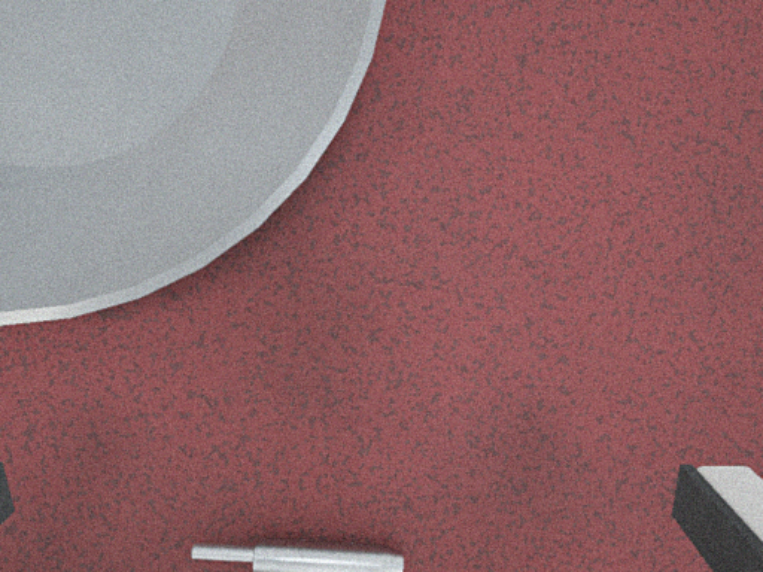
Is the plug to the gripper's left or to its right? left
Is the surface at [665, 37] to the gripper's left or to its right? right
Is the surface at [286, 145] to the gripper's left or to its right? left
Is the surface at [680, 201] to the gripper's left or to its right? right
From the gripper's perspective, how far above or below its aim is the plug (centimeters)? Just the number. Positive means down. 5.9
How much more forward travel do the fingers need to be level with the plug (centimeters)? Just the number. 4.6
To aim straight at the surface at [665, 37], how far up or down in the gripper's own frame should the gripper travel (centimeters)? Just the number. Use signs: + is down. -8.3
